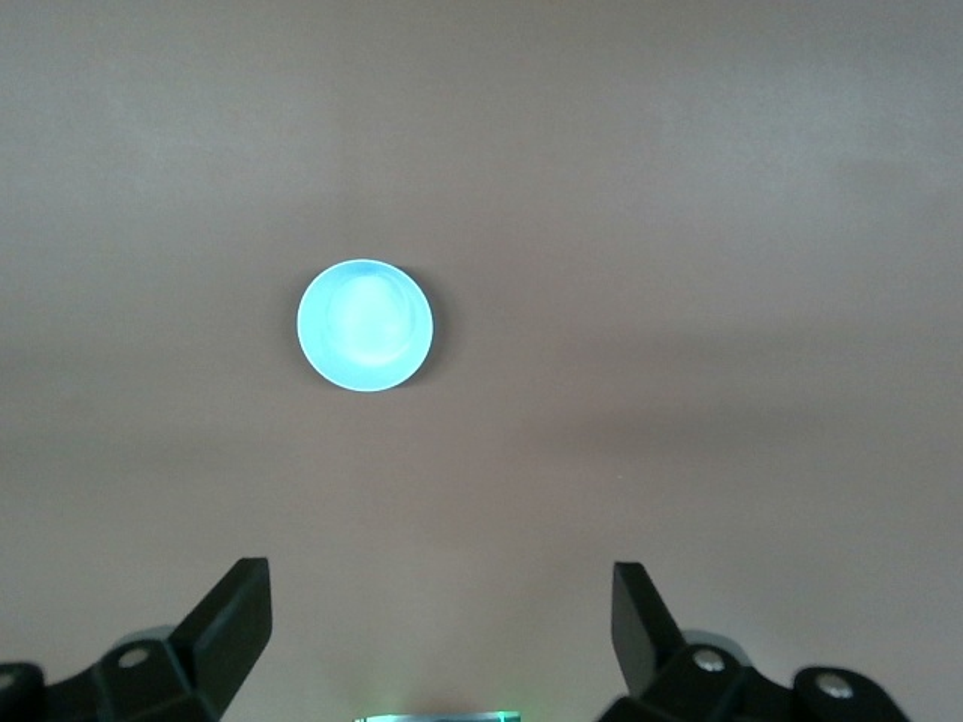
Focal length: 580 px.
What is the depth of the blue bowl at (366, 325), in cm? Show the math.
Real size ≈ 12.4 cm
Edge pixels: (298, 309), (431, 342)
Apparent size = √((431 − 298)² + (342 − 309)²) = 137 px
Depth = focal length × real size ÷ apparent size = 580 × 12.4 ÷ 137 = 52.5 cm
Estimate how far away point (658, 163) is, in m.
0.543
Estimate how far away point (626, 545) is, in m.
0.632
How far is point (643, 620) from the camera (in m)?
0.119
